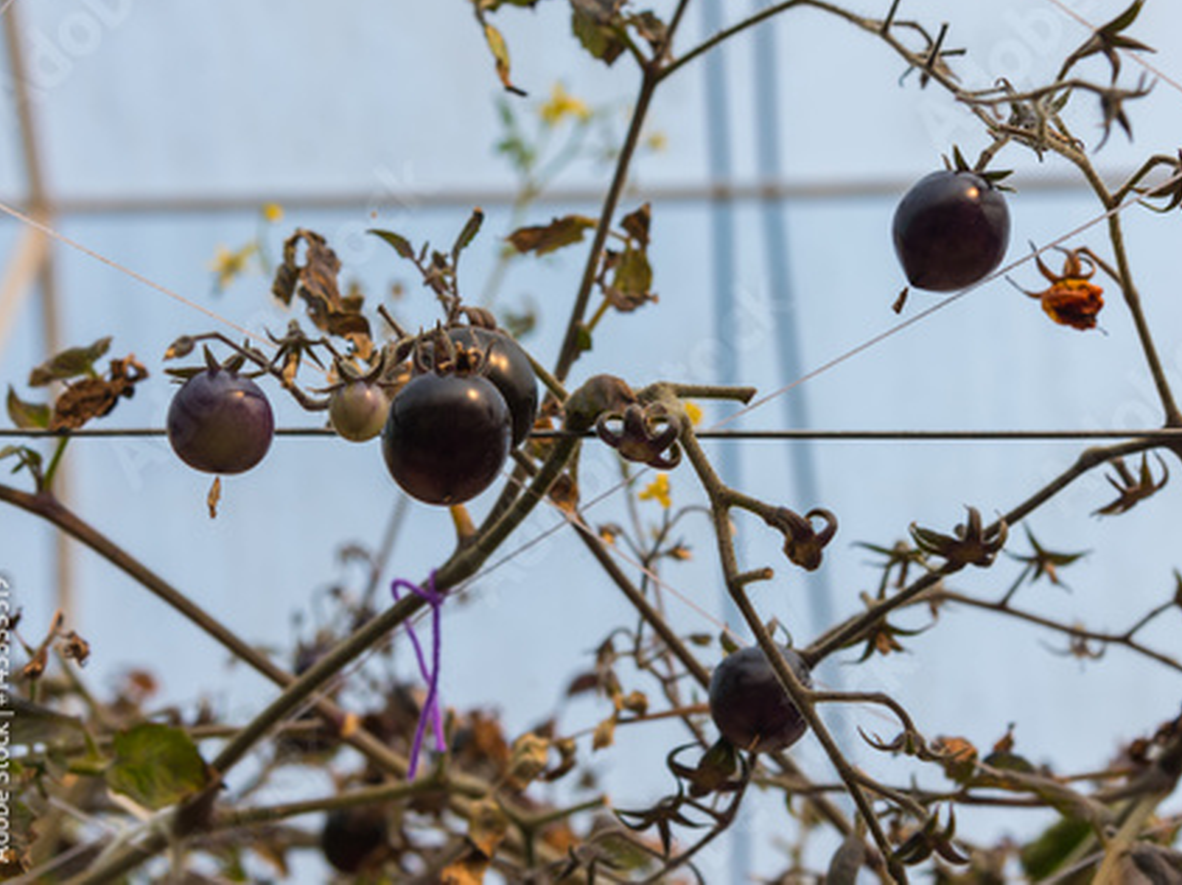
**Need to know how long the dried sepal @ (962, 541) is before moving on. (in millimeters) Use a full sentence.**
In real life, the dried sepal @ (962, 541) is about 23 millimeters long.

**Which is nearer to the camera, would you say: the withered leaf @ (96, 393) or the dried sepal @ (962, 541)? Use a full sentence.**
The withered leaf @ (96, 393) and the dried sepal @ (962, 541) differ in depth, and the closer of them is the dried sepal.

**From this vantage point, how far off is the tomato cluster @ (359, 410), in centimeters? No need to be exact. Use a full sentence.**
The distance from the camera to the tomato cluster @ (359, 410) is 64 centimeters.

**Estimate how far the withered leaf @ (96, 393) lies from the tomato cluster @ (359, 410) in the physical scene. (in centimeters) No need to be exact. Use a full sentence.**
The withered leaf @ (96, 393) lies at a distance from the tomato cluster @ (359, 410) of about 12 centimeters.

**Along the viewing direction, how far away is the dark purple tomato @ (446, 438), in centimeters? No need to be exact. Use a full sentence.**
The z-distance from the camera to the dark purple tomato @ (446, 438) is 60 centimeters.

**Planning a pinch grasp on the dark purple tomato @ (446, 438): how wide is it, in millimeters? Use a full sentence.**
Width-wise, the dark purple tomato @ (446, 438) comes in at 34 millimeters.

